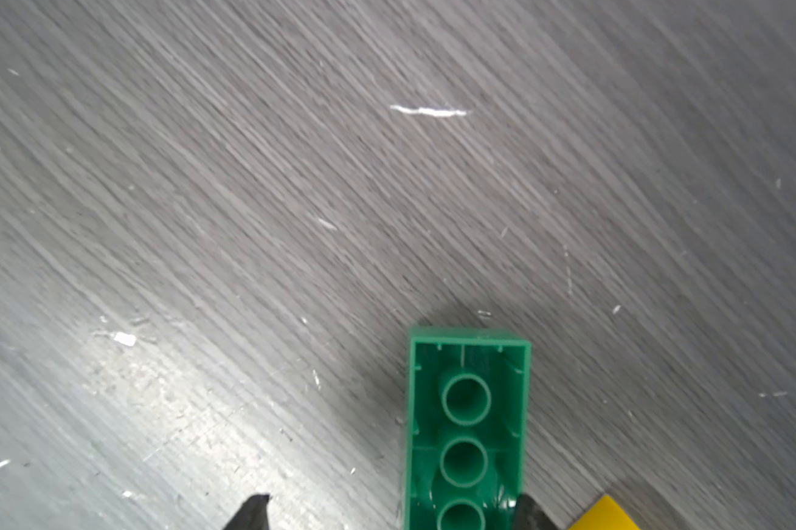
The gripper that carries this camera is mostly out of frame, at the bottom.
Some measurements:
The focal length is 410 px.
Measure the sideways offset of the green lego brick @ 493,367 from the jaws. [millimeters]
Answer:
Right by 27 mm
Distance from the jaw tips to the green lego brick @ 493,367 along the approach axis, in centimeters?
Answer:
3.6 cm
